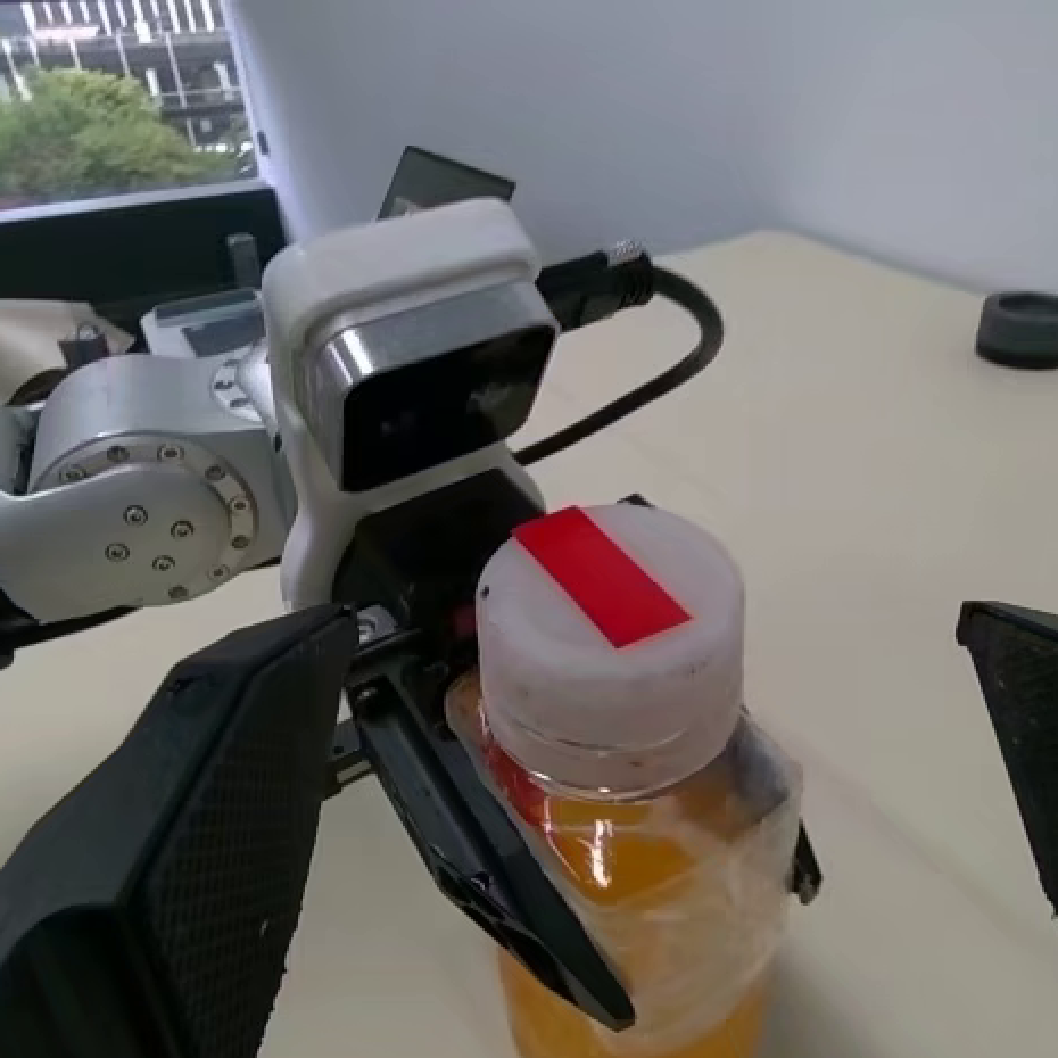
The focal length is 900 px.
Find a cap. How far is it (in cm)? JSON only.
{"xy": [608, 606], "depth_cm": 13.1}
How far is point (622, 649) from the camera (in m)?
0.125
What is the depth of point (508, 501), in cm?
20.1
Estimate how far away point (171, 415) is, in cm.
23.8
